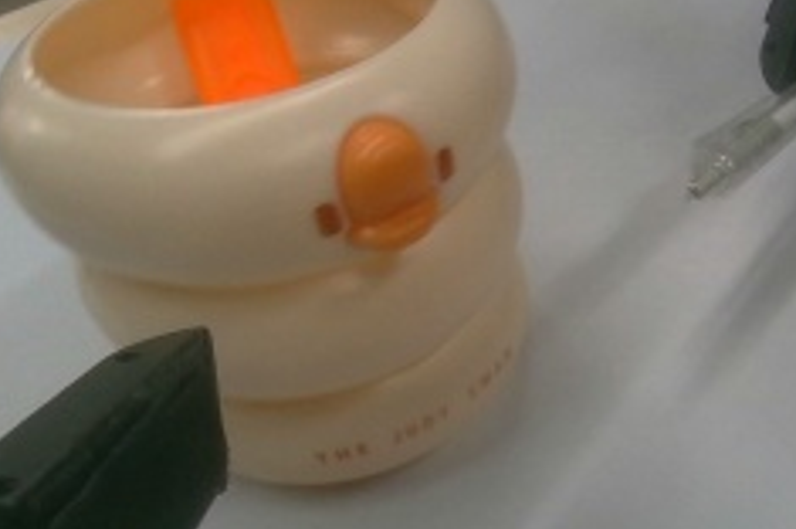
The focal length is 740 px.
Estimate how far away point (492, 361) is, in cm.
17.1
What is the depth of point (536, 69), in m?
0.315
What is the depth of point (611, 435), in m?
0.185
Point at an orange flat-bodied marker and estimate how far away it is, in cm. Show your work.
Pixel: (228, 18)
Opposite edges: (188, 53), (280, 27)
Apparent size = sqrt((280 - 188)**2 + (53 - 27)**2) = 96 px
True size ~ 2.1 cm
Distance = focal length * true size / apparent size = 740 * 2.1 / 96 = 16.2 cm
